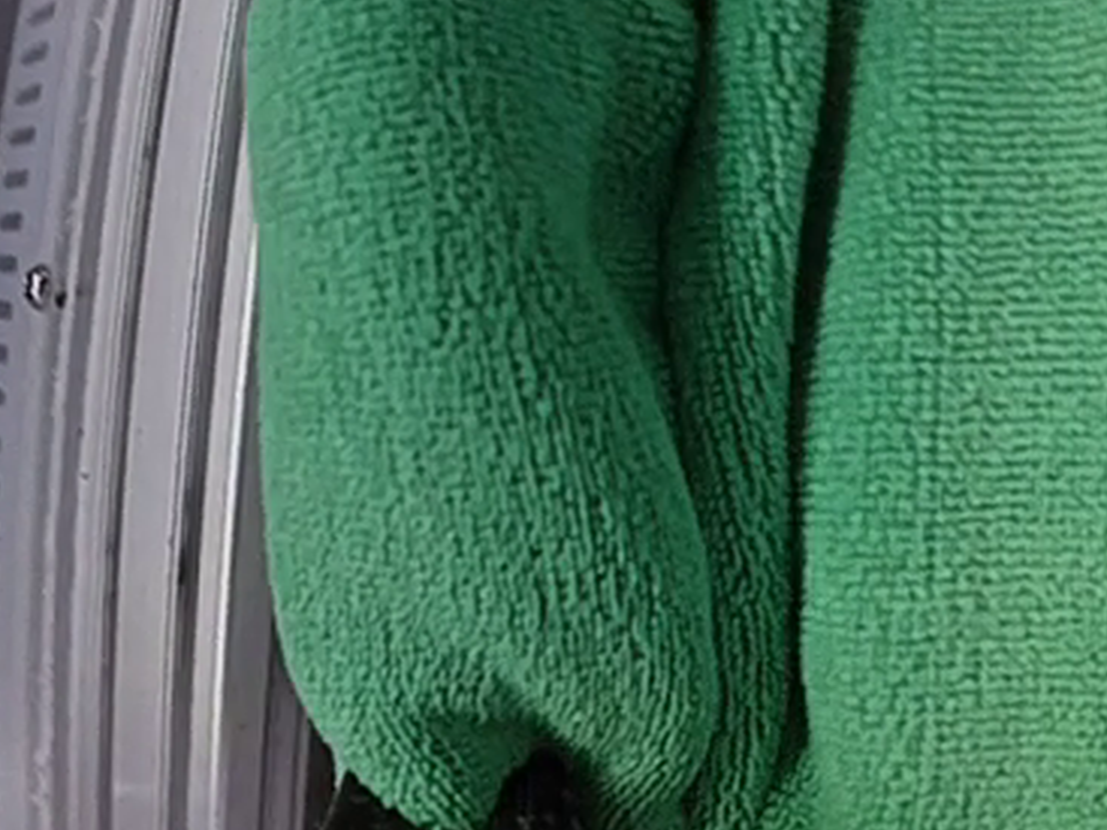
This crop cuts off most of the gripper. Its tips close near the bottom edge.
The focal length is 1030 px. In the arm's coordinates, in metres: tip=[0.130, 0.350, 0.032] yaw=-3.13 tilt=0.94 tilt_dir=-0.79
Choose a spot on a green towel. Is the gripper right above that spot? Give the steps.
Green towel: at (834, 285)
Going straight down, the gripper lands at: (624, 727)
Offset right in the picture ≈ 0.036 m
Offset up in the picture ≈ 0.048 m
Picture right, in the arm's axes = (cos(yaw), sin(yaw)) = (cos(-3.13), sin(-3.13)) = (-1.000, -0.012)
Picture up, in the arm's axes = (-sin(yaw), cos(yaw)) = (0.012, -1.000)
Move = offset right × picture right + offset up × picture up = 0.036 × (-1.000, -0.012) + 0.048 × (0.012, -1.000) = (-0.035, -0.048) m
Goal = tip + move = (0.130, 0.350) + (-0.035, -0.048) = (0.095, 0.302) m
Length of the move = √((-0.035)² + (-0.048)²) = 0.059 m
Lined up (within 0.02 m)? 0.059 ≥ 0.02, so no
